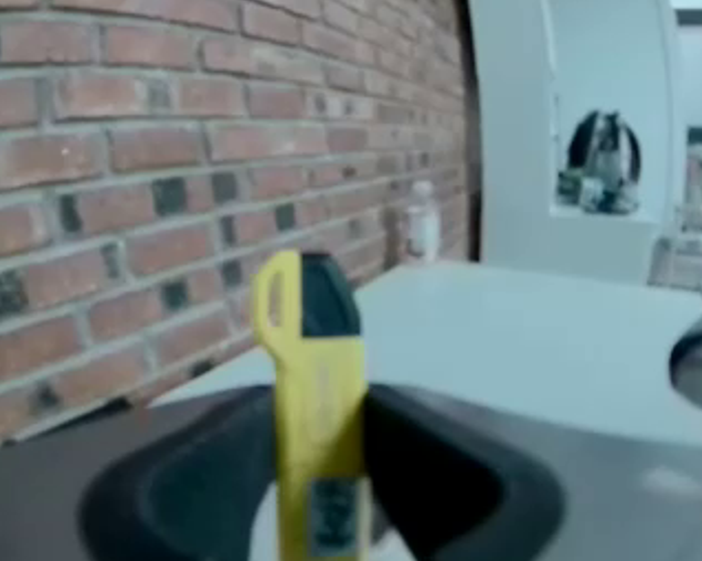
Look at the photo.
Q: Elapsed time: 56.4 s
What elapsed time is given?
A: The elapsed time given is 56.4 seconds.
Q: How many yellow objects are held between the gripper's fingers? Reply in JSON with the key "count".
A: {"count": 1}
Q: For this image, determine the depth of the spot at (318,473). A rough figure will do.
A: Around 10cm
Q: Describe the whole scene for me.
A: A dark gripper holds a slim yellow object with a black section near its top and a loop on one side. Behind it is a white tabletop beside a red brick wall, with a pale bottle standing near the far end. Further back there is a light-coloured wall with a recess holding some dark and pale items.
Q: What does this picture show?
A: It shows a gripper holding a yellow and black object in front of a white table next to a brick wall.
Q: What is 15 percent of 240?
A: 15 percent of 240 is 36.
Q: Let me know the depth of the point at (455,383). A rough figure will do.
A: Around 38cm
